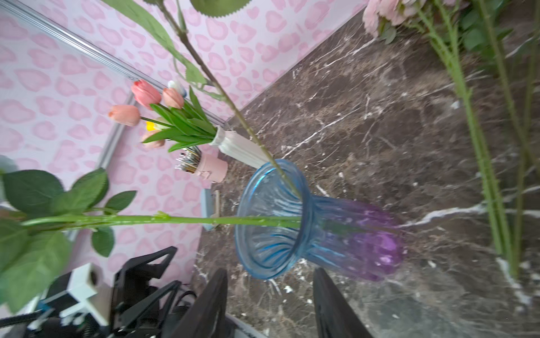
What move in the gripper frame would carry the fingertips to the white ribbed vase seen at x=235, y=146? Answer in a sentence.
The hand-frame displacement from the fingertips to the white ribbed vase seen at x=235, y=146 is 89 mm to the left, 79 mm down and 399 mm forward.
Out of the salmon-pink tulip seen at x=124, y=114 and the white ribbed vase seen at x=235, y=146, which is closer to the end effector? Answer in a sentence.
If you compare the salmon-pink tulip seen at x=124, y=114 and the white ribbed vase seen at x=235, y=146, the one nearest the gripper jaws is the salmon-pink tulip.
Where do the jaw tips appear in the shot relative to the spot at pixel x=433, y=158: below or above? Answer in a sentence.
In the shot, the jaw tips are below the spot at pixel x=433, y=158.
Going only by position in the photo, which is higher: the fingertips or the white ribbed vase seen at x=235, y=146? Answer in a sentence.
In the photo, the white ribbed vase seen at x=235, y=146 appears higher than the fingertips.
